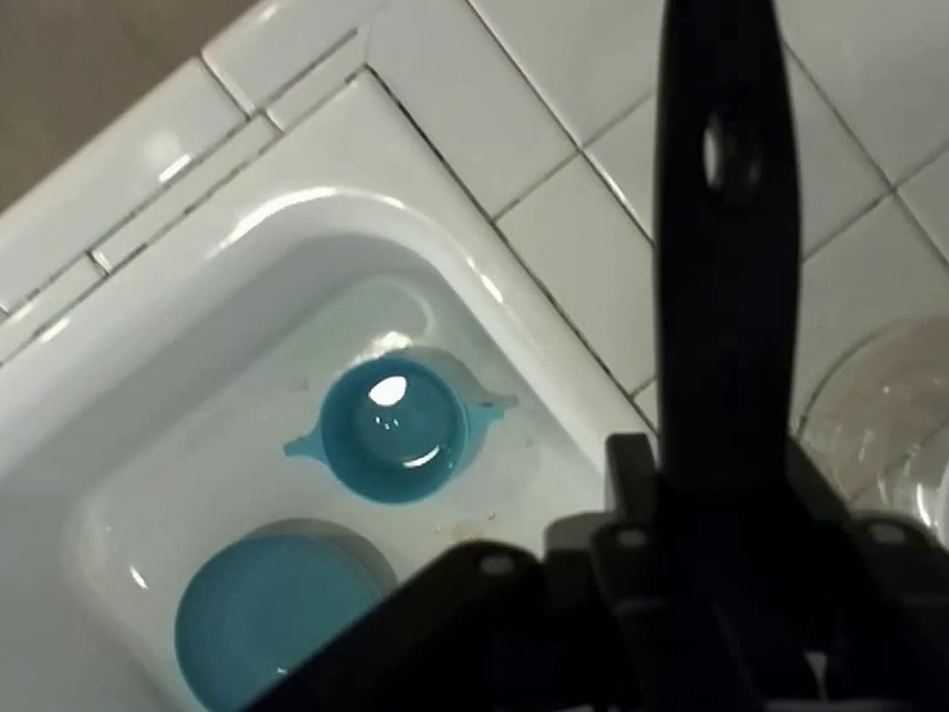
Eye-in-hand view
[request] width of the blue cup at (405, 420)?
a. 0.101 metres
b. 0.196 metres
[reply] a
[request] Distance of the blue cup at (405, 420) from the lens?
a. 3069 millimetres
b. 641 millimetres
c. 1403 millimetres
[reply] b
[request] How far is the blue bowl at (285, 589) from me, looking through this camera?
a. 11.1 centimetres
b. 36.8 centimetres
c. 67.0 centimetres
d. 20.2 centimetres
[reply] c
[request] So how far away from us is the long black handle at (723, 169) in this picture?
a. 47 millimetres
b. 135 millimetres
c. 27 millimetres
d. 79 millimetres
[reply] b
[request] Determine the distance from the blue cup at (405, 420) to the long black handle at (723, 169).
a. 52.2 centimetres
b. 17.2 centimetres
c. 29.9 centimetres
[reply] a
